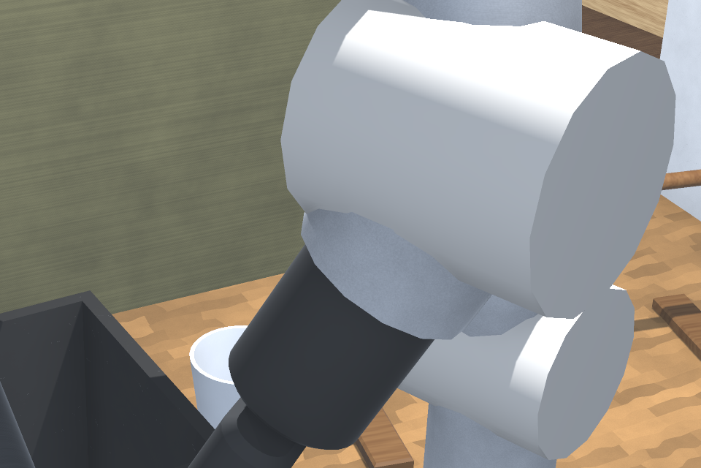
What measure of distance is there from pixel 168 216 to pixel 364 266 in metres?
1.011

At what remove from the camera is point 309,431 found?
2.223 ft

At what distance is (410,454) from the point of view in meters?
1.165

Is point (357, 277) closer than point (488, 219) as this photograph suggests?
No

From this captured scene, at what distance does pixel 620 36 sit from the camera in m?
4.312

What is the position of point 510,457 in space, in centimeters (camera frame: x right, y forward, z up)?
(9.5, 96.0, -13.2)

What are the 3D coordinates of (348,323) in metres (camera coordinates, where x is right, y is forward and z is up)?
(-0.001, 0.652, -0.036)

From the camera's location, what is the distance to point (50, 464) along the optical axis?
42.02 inches

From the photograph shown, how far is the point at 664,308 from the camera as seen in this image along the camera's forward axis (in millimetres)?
1358

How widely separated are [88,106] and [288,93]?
0.212 m

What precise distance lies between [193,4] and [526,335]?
72.8 cm

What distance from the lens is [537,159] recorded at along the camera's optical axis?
0.574 m

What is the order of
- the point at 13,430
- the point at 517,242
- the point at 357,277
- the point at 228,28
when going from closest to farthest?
the point at 517,242 < the point at 357,277 < the point at 13,430 < the point at 228,28

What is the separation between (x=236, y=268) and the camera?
169.9 centimetres

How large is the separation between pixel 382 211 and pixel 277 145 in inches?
40.88

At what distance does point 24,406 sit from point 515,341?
0.330m

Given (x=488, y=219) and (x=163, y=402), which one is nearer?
(x=488, y=219)

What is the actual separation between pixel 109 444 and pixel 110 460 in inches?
0.47

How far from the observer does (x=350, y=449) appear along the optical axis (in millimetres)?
1184

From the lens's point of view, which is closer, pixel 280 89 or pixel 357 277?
pixel 357 277

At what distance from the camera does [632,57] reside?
596mm

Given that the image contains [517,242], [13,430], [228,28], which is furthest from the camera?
[228,28]

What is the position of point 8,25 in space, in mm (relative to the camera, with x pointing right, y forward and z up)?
(-305, 1449, 185)
